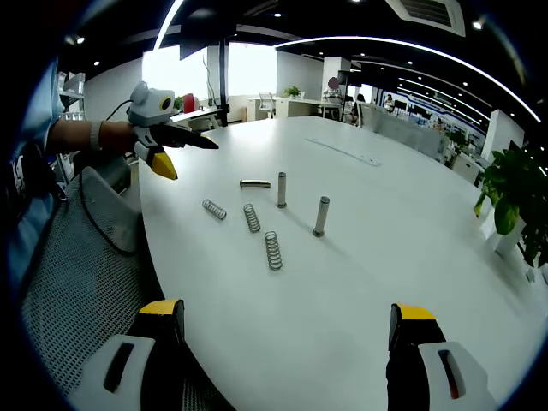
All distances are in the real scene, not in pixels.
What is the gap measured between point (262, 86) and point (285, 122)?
4.048 m

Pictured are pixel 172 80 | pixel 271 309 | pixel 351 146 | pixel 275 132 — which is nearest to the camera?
pixel 271 309

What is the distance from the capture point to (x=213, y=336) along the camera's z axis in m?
0.139

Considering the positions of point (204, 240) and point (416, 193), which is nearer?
point (204, 240)

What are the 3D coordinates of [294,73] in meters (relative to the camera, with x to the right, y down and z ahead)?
(0.371, -3.859, 3.710)

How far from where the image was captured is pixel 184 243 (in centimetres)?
22.8

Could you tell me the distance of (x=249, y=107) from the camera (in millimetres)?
3841

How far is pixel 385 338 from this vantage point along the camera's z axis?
5.27 inches

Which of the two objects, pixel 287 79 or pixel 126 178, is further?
pixel 287 79

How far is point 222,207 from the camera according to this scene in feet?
0.958

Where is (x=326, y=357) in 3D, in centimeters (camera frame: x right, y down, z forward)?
(4.2, 12.7, 12.7)

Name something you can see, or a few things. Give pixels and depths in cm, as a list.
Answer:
- upright pin (322, 217): 23.2 cm

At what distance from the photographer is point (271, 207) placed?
0.969 feet

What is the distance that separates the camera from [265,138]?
0.613 m

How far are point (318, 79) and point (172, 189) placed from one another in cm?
547.1

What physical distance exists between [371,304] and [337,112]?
150.84 inches

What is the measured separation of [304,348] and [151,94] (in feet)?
1.269

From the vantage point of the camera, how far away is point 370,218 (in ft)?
0.918
